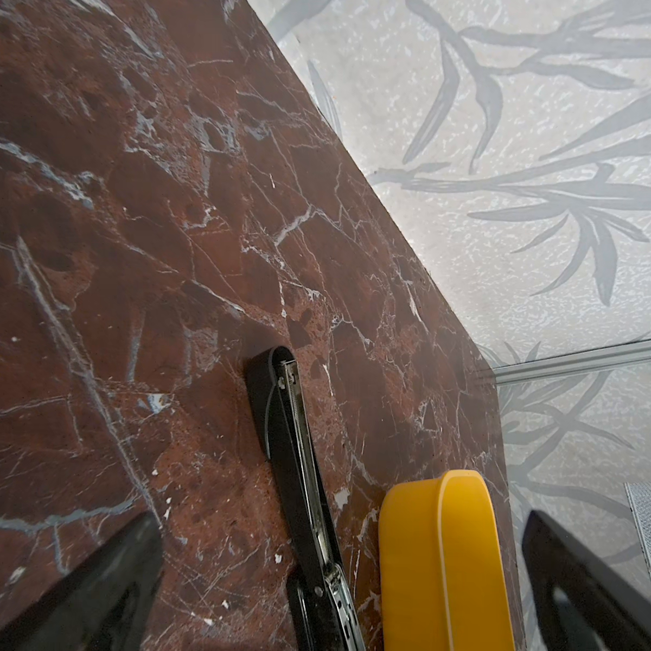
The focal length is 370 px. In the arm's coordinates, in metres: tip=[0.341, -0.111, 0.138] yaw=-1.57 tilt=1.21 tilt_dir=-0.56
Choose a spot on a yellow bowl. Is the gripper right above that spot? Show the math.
Yellow bowl: at (446, 604)
Where the gripper would land: (97, 529)
Offset right in the image ~ 0.221 m
Offset up in the image ~ -0.051 m
Image right, in the arm's axes = (cos(yaw), sin(yaw)) = (cos(-1.57), sin(-1.57)) = (0.001, -1.000)
Image up, in the arm's axes = (-sin(yaw), cos(yaw)) = (1.000, 0.001)
Move = offset right * image right + offset up * image up = 0.221 * (0.001, -1.000) + (-0.051) * (1.000, 0.001) = (-0.051, -0.221) m
Target = tip + move = (0.341, -0.111) + (-0.051, -0.221) = (0.290, -0.332) m
Length of the move = sqrt((-0.051)**2 + (-0.221)**2) = 0.227 m
Lined up (within 0.02 m)? 0.227 >= 0.02, so no
